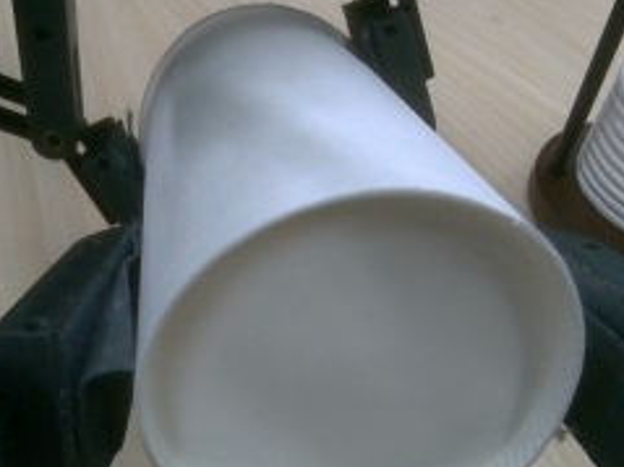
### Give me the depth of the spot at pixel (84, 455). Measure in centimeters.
About 6.5 centimeters

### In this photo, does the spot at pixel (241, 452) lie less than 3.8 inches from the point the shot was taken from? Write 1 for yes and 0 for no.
1

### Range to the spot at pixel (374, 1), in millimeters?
About 125 millimeters

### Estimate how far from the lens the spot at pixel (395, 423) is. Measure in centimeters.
About 7.2 centimeters

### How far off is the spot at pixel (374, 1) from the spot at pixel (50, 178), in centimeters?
About 17.6 centimeters

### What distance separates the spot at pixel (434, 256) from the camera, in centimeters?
About 6.3 centimeters

